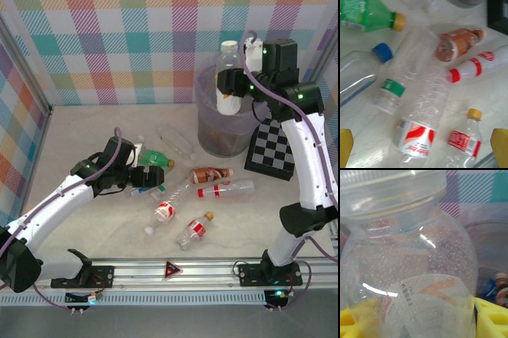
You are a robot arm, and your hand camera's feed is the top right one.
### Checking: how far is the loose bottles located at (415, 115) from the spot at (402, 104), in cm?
5.6

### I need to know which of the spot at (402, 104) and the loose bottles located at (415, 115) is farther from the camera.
spot at (402, 104)

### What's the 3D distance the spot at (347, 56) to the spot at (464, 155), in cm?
26.7

